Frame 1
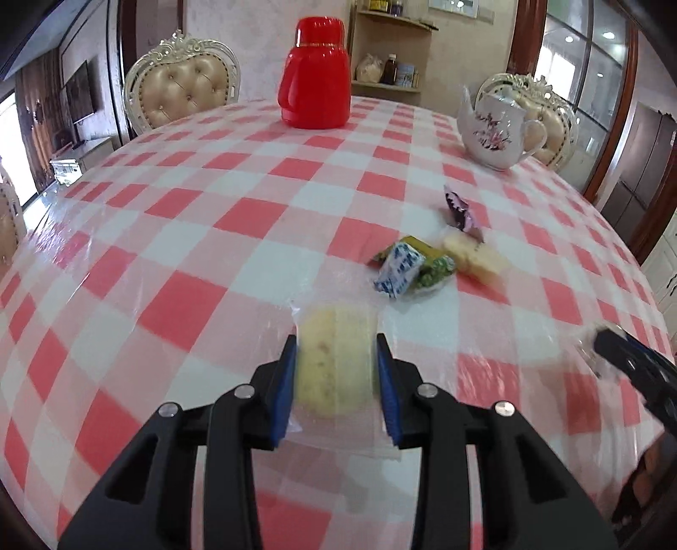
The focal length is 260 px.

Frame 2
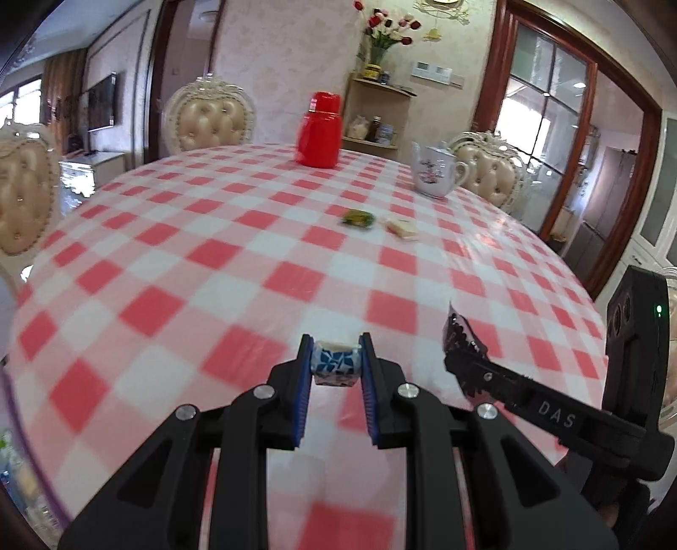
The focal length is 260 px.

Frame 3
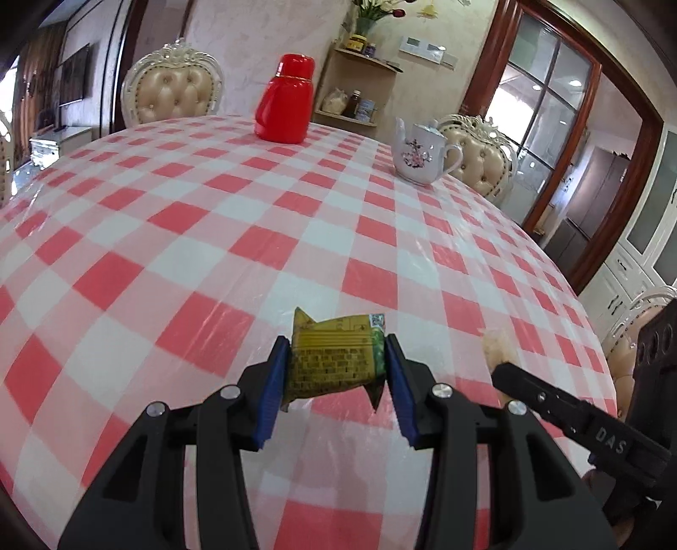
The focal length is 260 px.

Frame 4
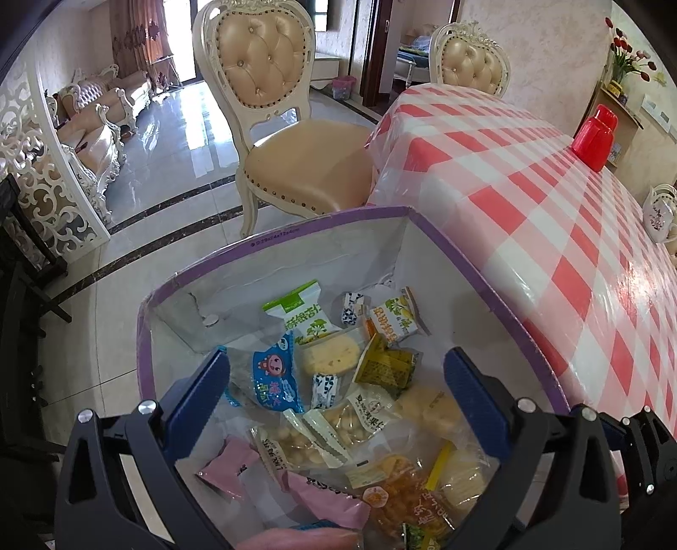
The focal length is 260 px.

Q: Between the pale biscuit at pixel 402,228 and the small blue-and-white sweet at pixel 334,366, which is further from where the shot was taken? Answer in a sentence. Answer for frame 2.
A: Between the small blue-and-white sweet at pixel 334,366 and the pale biscuit at pixel 402,228, the object deeper in the scene is the pale biscuit.
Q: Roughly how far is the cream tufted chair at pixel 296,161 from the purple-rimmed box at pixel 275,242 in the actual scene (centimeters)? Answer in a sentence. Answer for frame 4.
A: The estimated distance from the purple-rimmed box at pixel 275,242 to the cream tufted chair at pixel 296,161 is 61.6 centimeters.
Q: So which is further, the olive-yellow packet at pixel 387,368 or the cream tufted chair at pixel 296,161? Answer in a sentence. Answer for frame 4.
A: Between the olive-yellow packet at pixel 387,368 and the cream tufted chair at pixel 296,161, the object deeper in the scene is the cream tufted chair.
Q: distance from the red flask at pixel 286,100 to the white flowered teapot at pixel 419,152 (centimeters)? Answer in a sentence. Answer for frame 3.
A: Going straight from the red flask at pixel 286,100 to the white flowered teapot at pixel 419,152 covers 33.1 centimeters.
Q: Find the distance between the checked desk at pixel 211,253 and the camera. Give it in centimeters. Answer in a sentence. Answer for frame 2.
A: Seen from the camera, the checked desk at pixel 211,253 lies at a depth of 29.0 centimeters.
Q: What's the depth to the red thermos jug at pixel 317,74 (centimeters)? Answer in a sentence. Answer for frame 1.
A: By my estimate, the red thermos jug at pixel 317,74 is 34.8 centimeters from the camera.
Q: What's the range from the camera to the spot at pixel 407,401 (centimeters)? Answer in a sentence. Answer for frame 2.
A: In camera coordinates, the spot at pixel 407,401 has a depth of 7.2 centimeters.
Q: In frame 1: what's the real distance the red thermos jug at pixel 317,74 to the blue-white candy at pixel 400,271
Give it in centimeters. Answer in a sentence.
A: Taking depth into account, the red thermos jug at pixel 317,74 and the blue-white candy at pixel 400,271 are 39.8 centimeters apart.
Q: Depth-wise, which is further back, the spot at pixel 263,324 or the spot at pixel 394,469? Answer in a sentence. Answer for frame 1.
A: Measured from the camera, the farther of the spot at pixel 263,324 and the spot at pixel 394,469 is the spot at pixel 263,324.
